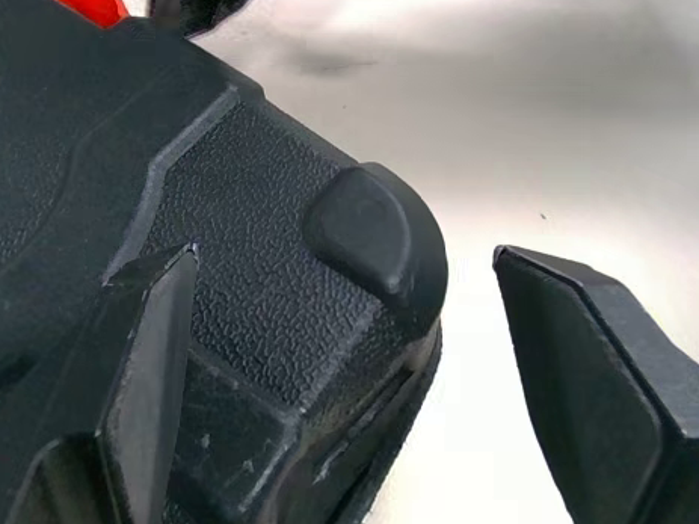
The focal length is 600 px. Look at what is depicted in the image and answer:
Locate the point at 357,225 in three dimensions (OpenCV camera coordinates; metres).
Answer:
(0.001, -0.007, 0.113)

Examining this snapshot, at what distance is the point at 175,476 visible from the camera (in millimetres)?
93

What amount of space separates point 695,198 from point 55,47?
18.9 centimetres

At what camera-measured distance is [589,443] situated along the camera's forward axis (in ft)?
0.250

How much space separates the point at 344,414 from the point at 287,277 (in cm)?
2.6

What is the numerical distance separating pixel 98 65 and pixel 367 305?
0.086 meters

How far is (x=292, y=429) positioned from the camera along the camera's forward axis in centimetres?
9.4

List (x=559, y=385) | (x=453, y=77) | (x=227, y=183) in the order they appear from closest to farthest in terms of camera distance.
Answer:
(x=559, y=385) → (x=227, y=183) → (x=453, y=77)

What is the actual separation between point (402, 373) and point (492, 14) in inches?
6.67

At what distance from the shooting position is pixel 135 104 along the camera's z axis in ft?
0.420

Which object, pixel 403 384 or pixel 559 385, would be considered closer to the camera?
pixel 559 385

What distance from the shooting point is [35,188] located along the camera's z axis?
0.116m

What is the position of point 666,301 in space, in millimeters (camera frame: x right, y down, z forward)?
(88, 11, 174)

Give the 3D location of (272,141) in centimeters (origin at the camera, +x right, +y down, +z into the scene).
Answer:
(-1.6, -2.5, 12.5)

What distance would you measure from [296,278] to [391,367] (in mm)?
24

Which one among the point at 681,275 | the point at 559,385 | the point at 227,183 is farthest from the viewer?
the point at 681,275

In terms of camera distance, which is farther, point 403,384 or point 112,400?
point 403,384

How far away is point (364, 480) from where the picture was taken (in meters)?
0.123

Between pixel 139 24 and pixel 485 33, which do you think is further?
pixel 485 33

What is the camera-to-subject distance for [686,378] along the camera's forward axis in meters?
0.068

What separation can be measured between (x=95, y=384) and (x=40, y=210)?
0.210 ft

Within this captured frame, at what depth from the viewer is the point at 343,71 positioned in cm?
21.2

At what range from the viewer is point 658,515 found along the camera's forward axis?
6.8 cm
